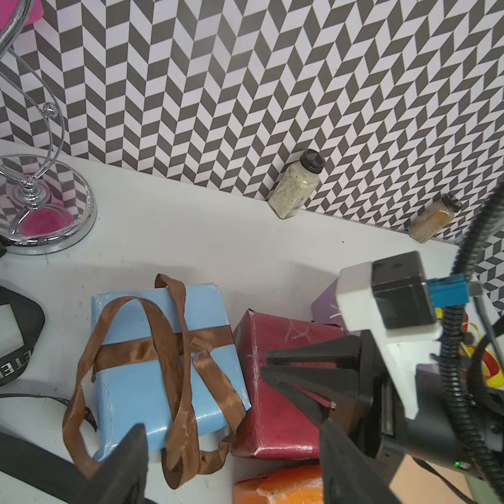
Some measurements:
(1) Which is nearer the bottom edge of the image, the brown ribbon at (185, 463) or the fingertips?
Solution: the brown ribbon at (185, 463)
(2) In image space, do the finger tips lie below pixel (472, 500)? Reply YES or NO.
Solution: NO
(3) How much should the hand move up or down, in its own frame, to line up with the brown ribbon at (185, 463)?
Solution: 17.0 centimeters down
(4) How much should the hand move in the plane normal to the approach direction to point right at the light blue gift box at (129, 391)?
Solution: 7.1 centimeters to the left; 11.7 centimeters down
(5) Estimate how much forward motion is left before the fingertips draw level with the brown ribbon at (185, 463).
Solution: 8.4 centimeters
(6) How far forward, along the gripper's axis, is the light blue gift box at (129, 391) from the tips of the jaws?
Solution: 11.0 centimeters
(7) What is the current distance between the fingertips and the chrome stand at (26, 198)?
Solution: 39.4 centimeters
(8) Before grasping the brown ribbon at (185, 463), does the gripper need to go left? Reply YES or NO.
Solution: YES
